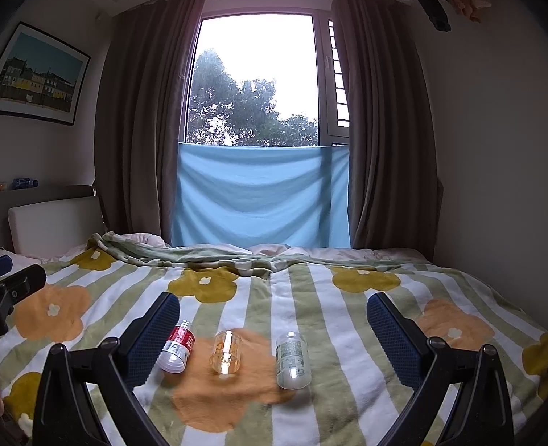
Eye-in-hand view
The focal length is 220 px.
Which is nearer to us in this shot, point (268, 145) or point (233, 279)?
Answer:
point (233, 279)
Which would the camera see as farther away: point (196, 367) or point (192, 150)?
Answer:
point (192, 150)
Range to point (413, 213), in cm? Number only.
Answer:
111.9
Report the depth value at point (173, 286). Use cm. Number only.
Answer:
67.2
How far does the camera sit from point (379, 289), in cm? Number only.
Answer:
62.3
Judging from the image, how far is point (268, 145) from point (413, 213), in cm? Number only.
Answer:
95.5
